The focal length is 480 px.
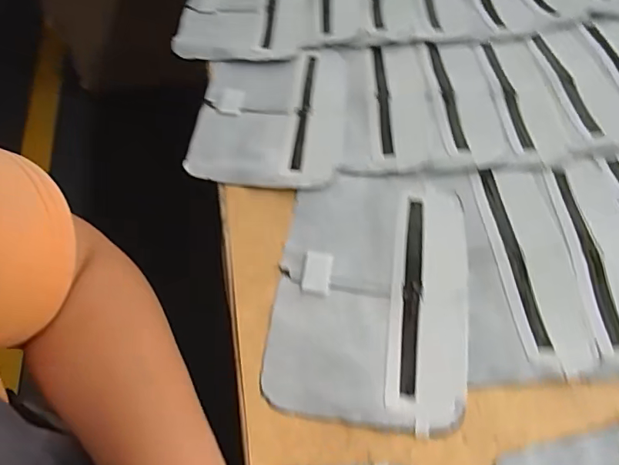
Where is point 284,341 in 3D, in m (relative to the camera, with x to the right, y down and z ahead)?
(-0.016, 0.071, 0.316)

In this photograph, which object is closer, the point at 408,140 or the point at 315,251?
the point at 315,251

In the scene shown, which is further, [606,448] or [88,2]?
[88,2]

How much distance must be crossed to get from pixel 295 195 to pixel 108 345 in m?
0.18

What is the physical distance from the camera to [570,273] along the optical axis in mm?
349

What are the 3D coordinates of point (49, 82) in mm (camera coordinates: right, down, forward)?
(-779, -449, 1450)

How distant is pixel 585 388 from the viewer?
305 millimetres

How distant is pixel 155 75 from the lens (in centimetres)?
131.5

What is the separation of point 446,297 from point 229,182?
189 millimetres

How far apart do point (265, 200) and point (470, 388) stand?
20.2 centimetres

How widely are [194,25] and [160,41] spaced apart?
80.4 centimetres

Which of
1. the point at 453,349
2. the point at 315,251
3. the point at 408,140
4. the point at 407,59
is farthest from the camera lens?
the point at 407,59

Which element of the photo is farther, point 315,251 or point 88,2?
point 88,2

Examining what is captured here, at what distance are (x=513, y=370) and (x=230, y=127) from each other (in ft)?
0.97

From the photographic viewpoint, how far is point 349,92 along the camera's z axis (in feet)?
1.47

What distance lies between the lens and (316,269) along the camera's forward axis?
1.138ft

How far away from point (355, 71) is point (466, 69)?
0.11 m

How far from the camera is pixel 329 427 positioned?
29.3cm

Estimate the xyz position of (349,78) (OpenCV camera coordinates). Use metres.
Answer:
(0.038, -0.147, 0.462)

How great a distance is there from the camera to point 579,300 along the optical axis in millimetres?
338

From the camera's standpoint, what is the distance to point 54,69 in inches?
55.90

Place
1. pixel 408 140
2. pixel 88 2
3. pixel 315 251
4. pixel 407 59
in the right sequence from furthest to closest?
pixel 88 2, pixel 407 59, pixel 408 140, pixel 315 251

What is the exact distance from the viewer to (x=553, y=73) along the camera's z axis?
47.4 centimetres
